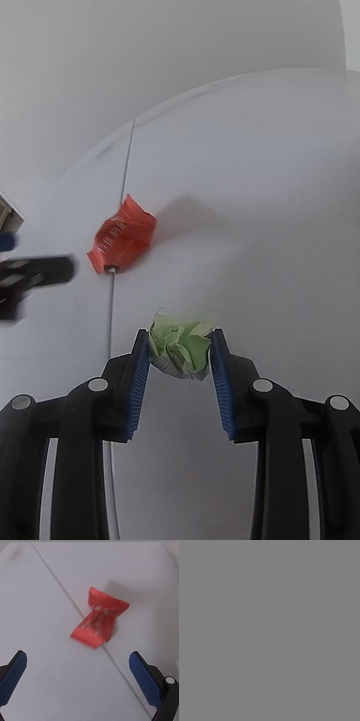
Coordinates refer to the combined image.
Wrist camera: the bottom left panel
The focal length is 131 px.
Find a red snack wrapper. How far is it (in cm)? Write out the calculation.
Location: (99, 618)
Opposite edges: (87, 646), (110, 595)
Size in the image = √((110 - 87)² + (646 - 595)²) = 56 px
Actual size ≈ 6.3 cm
Depth = focal length · actual size / size in the image = 131 · 6.3 / 56 = 14.7 cm
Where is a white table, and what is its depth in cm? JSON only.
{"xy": [41, 693], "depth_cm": 12.8}
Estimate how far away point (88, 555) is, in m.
0.205
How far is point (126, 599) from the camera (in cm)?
17.2
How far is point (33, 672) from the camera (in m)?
0.136
